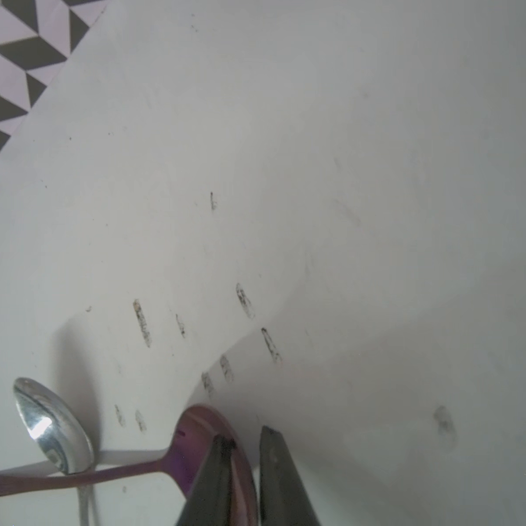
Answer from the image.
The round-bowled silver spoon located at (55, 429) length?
5.1 centimetres
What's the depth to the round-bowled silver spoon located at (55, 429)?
12.9 centimetres
